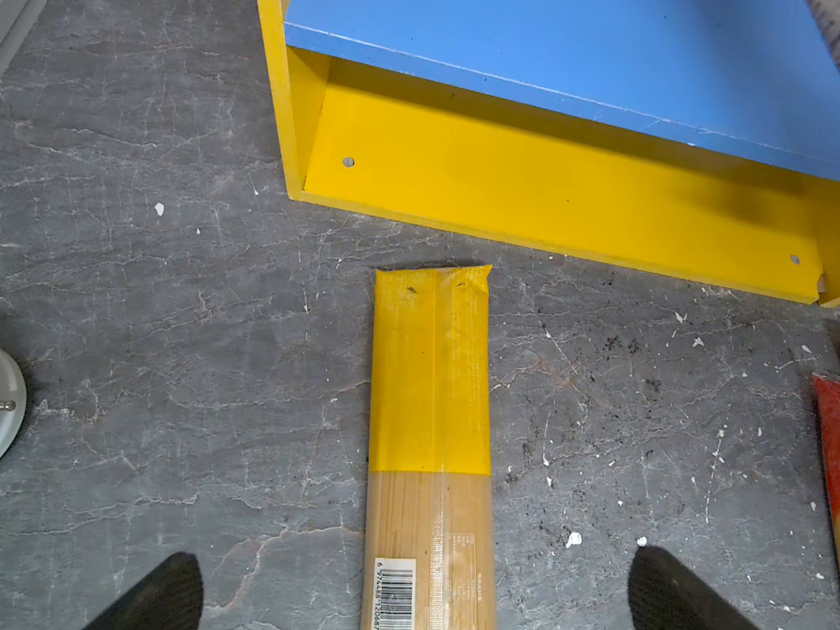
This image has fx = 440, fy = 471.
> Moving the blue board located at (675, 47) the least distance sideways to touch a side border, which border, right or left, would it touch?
Right.
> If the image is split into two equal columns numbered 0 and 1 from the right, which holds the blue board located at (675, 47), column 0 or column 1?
Column 0.
